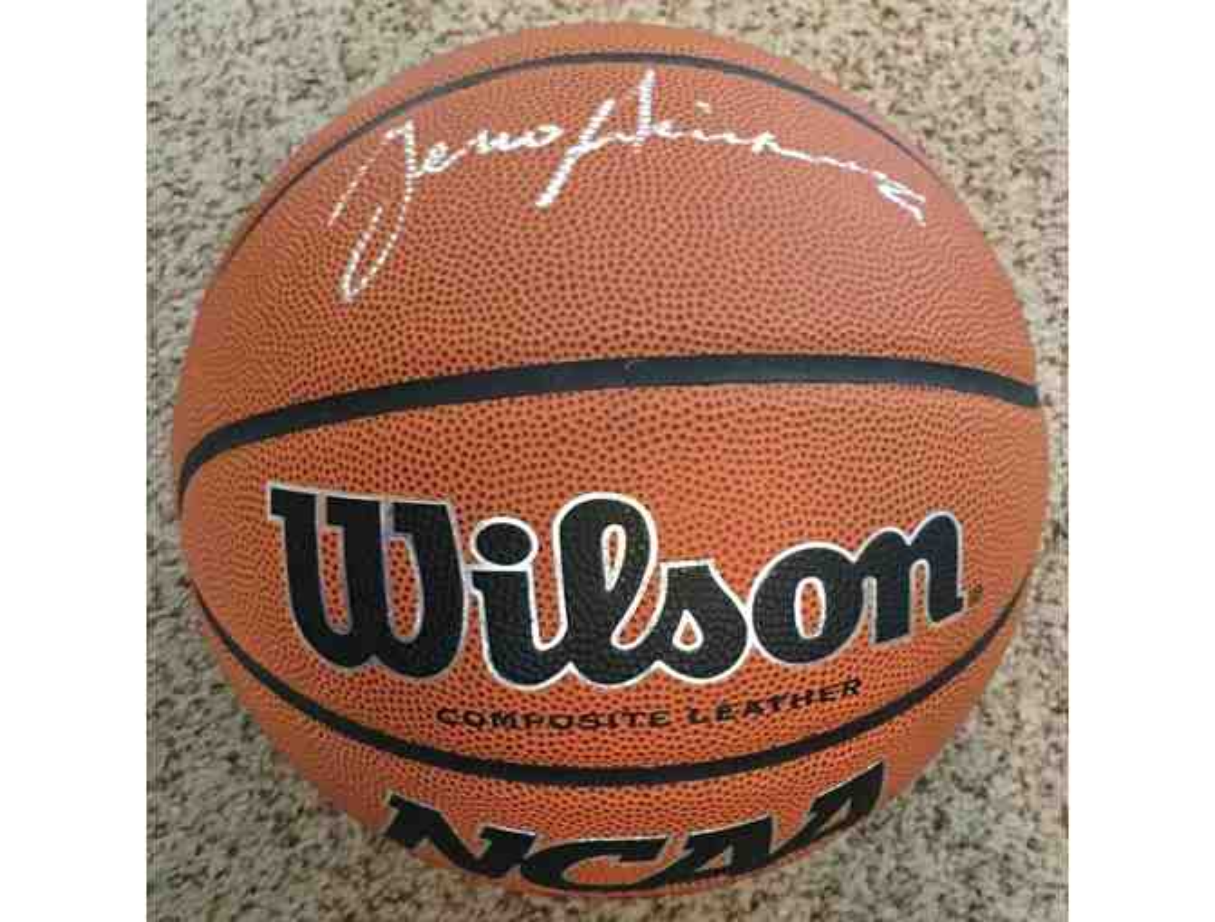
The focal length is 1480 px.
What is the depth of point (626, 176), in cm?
40.2
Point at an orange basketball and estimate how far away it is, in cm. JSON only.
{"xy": [608, 460], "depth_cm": 38.5}
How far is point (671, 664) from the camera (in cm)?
39.0
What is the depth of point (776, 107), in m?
0.430
